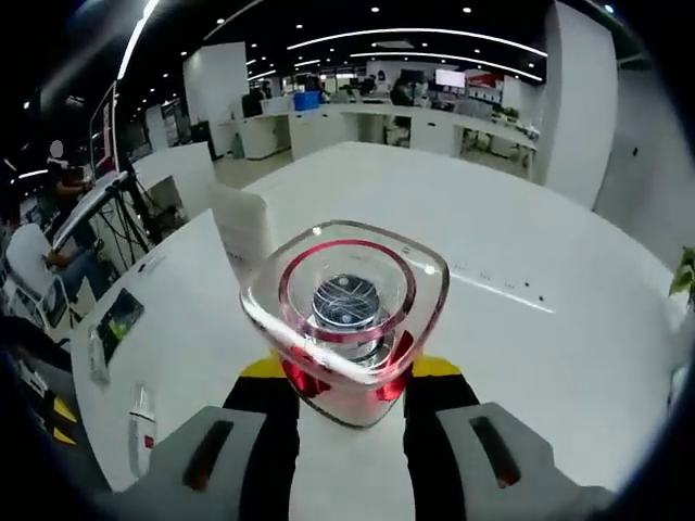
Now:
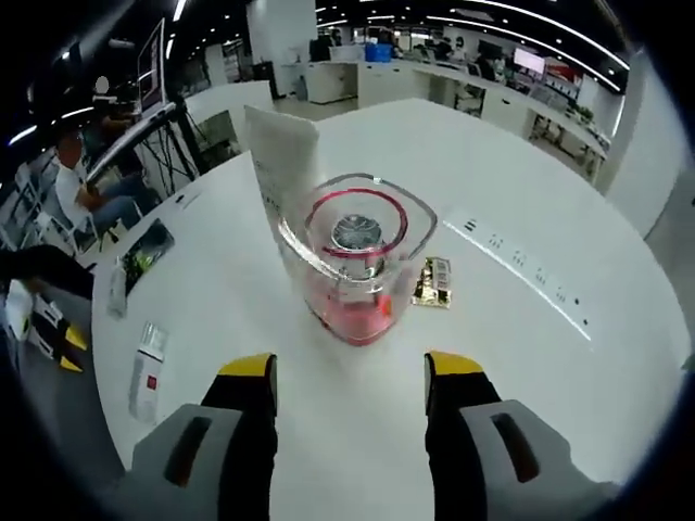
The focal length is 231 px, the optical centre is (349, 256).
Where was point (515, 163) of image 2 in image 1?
[445, 181]
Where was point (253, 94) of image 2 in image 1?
[194, 158]
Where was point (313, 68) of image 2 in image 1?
[247, 124]
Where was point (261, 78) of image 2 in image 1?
[199, 139]
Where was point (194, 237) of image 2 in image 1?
[163, 302]
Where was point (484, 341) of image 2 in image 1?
[448, 340]
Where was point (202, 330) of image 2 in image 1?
[189, 387]
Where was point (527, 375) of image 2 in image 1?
[499, 357]
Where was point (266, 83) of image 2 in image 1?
[205, 144]
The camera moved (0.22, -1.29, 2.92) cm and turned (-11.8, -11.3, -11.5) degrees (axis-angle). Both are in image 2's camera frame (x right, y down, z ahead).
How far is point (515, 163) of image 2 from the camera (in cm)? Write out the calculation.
Same point in image 1: (445, 181)
Lens distortion: too large to triangulate
Depth ≈ 40.6 cm
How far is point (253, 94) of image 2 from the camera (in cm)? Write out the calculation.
Same point in image 1: (194, 158)
Lens distortion: too large to triangulate
Depth ≈ 142.0 cm
